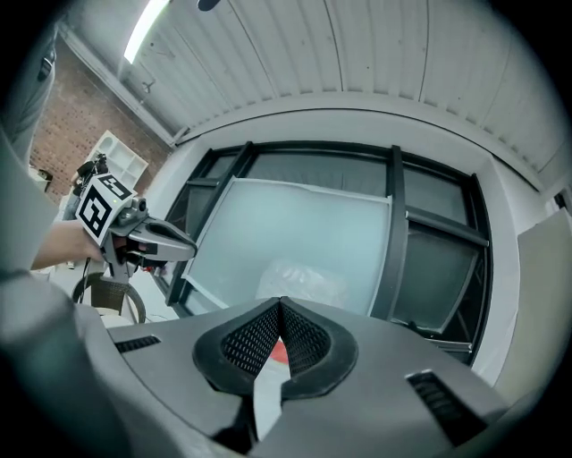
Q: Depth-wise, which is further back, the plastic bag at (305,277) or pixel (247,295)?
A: That would be pixel (247,295).
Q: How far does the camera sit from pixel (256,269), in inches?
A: Estimated at 38.1in.
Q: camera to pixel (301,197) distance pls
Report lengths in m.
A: Estimated at 1.059m.
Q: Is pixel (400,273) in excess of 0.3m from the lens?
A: Yep.
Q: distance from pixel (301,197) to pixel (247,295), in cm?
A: The distance is about 86.2cm.
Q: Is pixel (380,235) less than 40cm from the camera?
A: Nope.
